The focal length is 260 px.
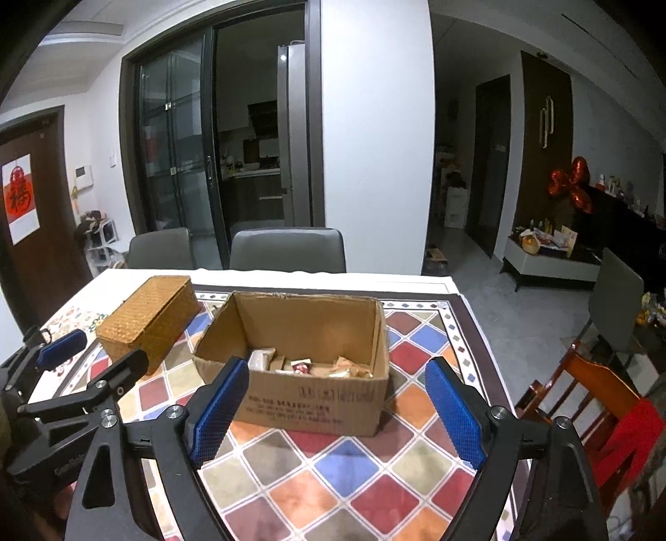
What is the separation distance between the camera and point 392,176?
4.176 feet

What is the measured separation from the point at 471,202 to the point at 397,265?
222.8 centimetres

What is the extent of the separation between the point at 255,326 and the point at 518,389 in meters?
1.46

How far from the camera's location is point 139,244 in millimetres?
864

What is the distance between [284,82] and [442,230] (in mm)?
2748

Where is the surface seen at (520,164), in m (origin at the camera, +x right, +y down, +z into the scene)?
(1.689, -1.131, 1.725)

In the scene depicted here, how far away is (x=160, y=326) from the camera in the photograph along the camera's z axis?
0.44 metres

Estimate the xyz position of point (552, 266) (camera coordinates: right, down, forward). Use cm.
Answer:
(197.7, -18.7, 173.2)

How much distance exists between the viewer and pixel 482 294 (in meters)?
1.94

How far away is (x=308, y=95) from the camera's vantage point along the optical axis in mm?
1073

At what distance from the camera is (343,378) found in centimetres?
24.9

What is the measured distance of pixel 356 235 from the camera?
147.1 cm

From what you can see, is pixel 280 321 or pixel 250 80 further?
pixel 250 80

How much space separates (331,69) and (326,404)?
4.739 feet

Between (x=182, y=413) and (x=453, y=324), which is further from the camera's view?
(x=453, y=324)

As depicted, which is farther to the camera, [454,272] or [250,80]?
[250,80]

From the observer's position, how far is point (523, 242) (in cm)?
177.6
